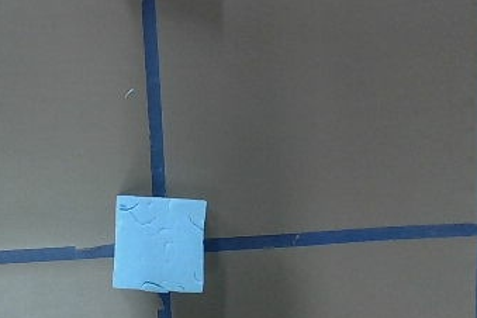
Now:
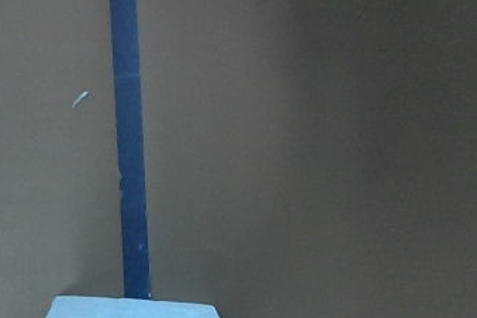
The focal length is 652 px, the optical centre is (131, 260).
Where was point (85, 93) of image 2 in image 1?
[132, 89]
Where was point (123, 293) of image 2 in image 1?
[151, 194]
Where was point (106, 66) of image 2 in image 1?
[142, 76]
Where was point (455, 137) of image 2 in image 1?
[323, 110]
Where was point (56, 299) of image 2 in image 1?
[117, 196]
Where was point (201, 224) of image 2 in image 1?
[192, 157]
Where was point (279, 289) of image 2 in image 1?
[233, 191]
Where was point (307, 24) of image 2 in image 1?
[245, 53]
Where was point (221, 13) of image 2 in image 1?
[201, 48]
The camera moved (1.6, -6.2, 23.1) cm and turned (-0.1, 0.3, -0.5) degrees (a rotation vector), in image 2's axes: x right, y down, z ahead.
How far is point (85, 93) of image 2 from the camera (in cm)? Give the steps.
In image 1: (132, 89)
Lens distortion: small
Without the rotation = (132, 89) rotated by (0.1, -0.3, 0.5) degrees = (130, 88)
Disparity in x = 130 - 85 = 45 px
Pixels from centre = 130 - 131 = -1 px
Depth = (focal length * move right - pixels from centre * move ahead) / disparity = (652 * 1.6 - (-1) * 23.1) / 45 = (1043.2 - (-23.1)) / 45 = 1066.3 / 45 = 23.7 cm
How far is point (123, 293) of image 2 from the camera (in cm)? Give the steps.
In image 1: (151, 194)
Lens distortion: small
Without the rotation = (151, 194) rotated by (0.1, -0.3, 0.5) degrees = (148, 193)
Disparity in y = 193 - 293 = -100 px
Pixels from centre = 193 - 260 = -67 px
Depth = (focal length * move down - pixels from centre * move ahead) / disparity = (652 * (-6.2) - (-67) * 23.1) / (-100) = (-4042.4 - (-1547.7)) / (-100) = -2494.7 / (-100) = 24.9 cm
